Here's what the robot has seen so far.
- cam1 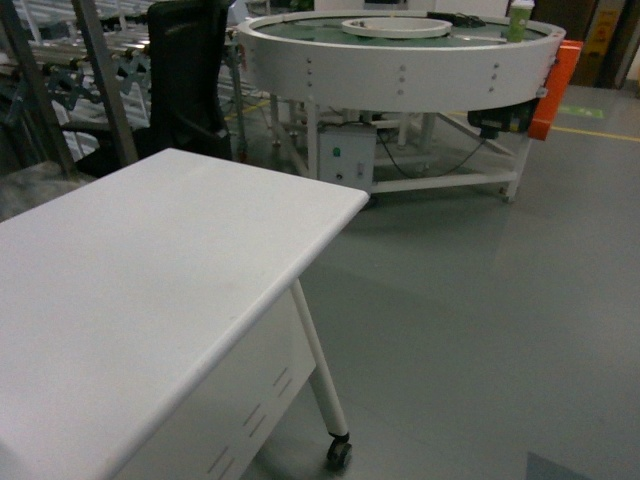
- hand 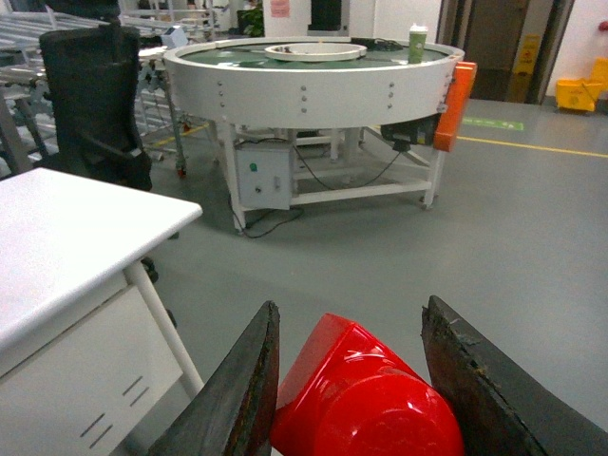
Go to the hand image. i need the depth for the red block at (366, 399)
Looks like 0.068 metres.
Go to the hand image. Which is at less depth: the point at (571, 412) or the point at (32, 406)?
It's the point at (571, 412).
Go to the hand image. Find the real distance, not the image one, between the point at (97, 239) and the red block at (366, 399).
0.655 metres
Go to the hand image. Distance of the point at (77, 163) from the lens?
1.387 metres or so.
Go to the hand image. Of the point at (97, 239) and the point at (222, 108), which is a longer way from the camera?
The point at (222, 108), it's more distant.
